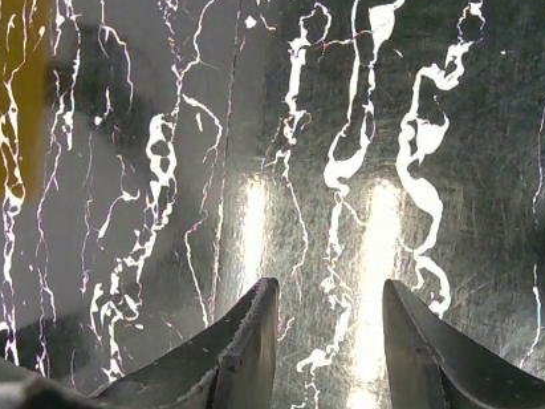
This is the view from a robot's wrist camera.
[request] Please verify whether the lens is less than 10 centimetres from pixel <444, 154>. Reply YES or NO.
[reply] NO
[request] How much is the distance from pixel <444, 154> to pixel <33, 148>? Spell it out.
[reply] Thirty-one centimetres
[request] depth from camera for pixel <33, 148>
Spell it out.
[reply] Forty-one centimetres
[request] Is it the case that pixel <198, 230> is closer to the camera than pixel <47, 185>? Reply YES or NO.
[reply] YES
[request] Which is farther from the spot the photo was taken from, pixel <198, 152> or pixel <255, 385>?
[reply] Pixel <198, 152>
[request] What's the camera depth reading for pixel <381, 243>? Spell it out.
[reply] Twenty-five centimetres
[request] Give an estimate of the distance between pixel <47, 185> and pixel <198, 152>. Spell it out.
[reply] Fifteen centimetres
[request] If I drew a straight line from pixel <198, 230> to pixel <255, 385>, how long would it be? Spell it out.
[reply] Twenty-two centimetres
